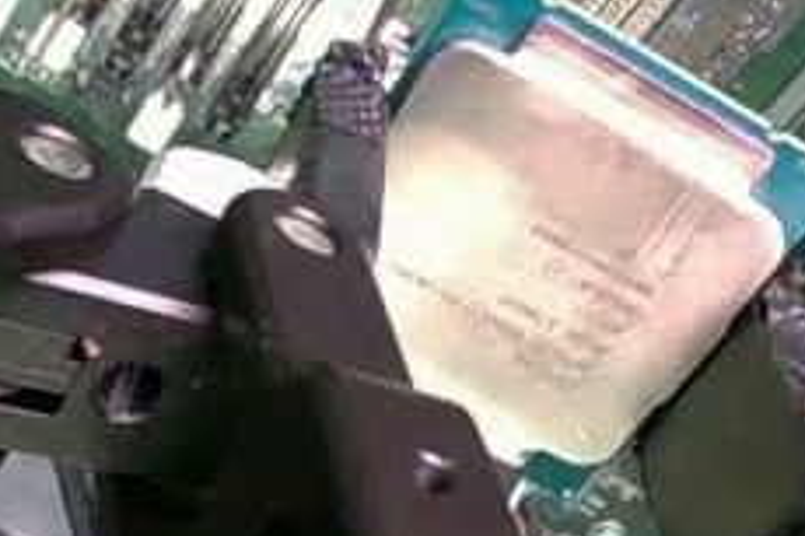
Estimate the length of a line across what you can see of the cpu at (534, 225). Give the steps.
Actual span ≈ 4.2 cm
Edges: (386, 130), (716, 342)
Apparent span = √((716 - 386)² + (342 - 130)²) = 392 px
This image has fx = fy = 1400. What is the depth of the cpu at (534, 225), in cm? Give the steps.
Distance = focal length × actual span / apparent span = 1400 × 4.2 / 392 = 15.0 cm
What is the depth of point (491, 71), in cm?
13.4
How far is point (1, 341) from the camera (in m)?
0.099
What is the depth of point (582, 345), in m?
0.150
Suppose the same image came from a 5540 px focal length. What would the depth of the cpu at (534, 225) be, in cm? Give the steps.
Distance = focal length × actual span / apparent span = 5540 × 4.2 / 392 = 59.4 cm
